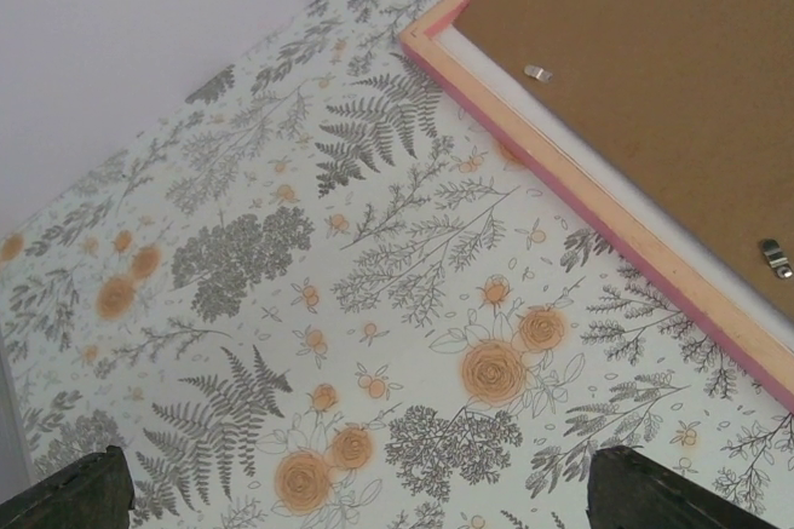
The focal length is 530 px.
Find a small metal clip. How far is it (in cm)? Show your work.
Location: (776, 259)
Edge pixels: (767, 240), (786, 277)
Size in pixels = sqrt((786 - 767)^2 + (277 - 240)^2) = 42 px
Real size: about 2.3 cm
Distance = focal length * real size / size in pixels = 530 * 2.3 / 42 = 29.0 cm
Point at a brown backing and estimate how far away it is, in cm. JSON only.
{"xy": [701, 87], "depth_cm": 34.4}
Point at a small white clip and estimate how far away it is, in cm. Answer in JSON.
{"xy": [534, 72], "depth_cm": 38.9}
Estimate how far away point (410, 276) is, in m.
0.38
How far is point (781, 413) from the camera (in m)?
0.28
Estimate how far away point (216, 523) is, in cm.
36.3
